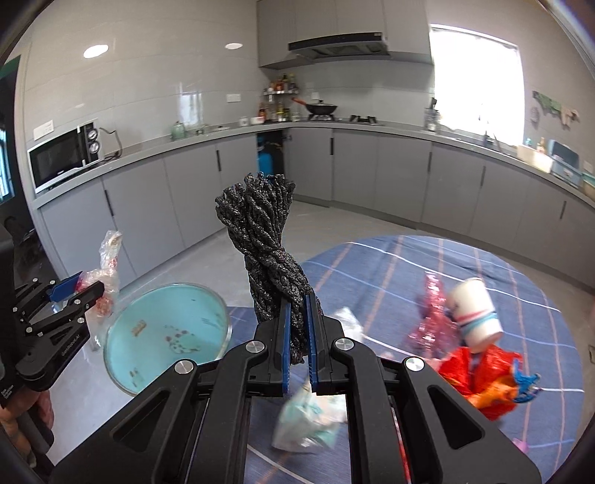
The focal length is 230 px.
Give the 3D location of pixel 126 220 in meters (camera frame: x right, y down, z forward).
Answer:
(-0.925, -0.133, 1.020)

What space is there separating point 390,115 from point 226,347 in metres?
2.337

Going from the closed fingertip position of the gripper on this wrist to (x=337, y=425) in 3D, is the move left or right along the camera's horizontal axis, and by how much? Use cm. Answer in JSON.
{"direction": "right", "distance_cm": 4.0}

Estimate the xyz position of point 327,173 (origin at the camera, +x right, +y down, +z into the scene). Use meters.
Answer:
(0.288, -0.626, 1.950)

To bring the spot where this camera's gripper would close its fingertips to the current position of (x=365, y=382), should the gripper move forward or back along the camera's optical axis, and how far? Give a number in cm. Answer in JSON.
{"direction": "back", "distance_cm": 7.5}

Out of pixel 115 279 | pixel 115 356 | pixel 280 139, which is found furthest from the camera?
pixel 280 139

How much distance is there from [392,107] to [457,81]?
0.755 metres

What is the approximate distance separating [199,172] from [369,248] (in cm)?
127.8

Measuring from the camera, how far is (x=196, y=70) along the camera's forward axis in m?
1.473

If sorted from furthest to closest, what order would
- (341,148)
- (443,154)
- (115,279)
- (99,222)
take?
(341,148) > (443,154) > (99,222) > (115,279)

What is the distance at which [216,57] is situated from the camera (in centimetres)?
155.7

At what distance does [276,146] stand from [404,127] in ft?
4.098

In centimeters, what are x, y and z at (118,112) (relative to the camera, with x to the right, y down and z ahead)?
(-130.0, -97.5, 110.4)

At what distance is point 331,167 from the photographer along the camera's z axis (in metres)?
1.897

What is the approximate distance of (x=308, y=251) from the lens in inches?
60.47

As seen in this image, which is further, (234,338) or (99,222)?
(99,222)

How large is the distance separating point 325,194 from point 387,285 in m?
1.810

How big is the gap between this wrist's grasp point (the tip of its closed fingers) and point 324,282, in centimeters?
22.0

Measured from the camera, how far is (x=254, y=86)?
6.761 ft

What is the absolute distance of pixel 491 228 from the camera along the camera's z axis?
1284mm

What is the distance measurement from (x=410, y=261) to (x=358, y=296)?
139mm

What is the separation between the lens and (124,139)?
1.237 meters

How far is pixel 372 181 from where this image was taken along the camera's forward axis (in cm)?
174.6

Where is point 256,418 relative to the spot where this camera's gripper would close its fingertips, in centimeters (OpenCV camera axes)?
(-3.7, 12.9, 4.1)

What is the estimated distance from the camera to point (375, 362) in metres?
0.063

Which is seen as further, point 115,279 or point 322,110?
point 322,110

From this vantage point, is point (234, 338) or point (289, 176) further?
point (289, 176)
